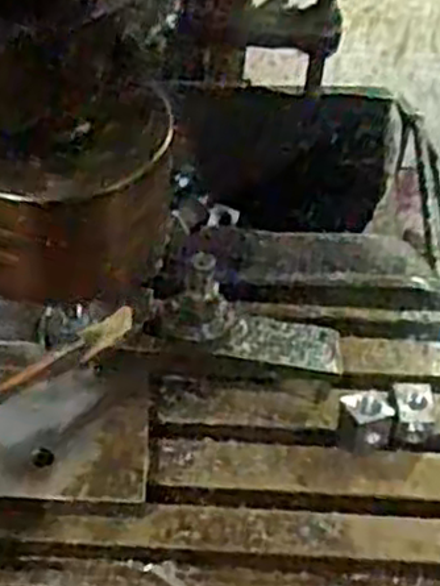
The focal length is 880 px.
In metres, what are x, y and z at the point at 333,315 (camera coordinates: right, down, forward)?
(0.082, 0.019, 0.661)

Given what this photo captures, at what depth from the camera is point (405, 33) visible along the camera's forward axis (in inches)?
67.15

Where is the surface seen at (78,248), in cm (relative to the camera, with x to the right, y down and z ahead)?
(-9.0, -2.7, 56.1)

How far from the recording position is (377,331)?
66.1 cm

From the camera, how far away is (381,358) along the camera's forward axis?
646 millimetres

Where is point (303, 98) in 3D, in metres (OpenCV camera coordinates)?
(0.071, -0.166, 0.820)

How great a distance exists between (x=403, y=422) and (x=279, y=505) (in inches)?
3.86

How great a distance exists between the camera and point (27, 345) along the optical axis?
0.564 m

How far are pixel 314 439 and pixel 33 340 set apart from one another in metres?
0.194

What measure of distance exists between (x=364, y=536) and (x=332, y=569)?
0.029 m

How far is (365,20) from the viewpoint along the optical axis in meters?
1.694

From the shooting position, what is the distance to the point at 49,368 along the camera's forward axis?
0.494 metres

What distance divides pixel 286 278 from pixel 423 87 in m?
1.218

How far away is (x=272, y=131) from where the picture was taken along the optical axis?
82.5 centimetres

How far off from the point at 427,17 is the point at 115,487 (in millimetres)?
1369

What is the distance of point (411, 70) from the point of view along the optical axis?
1.746 meters

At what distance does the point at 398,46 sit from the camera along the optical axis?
172.3cm
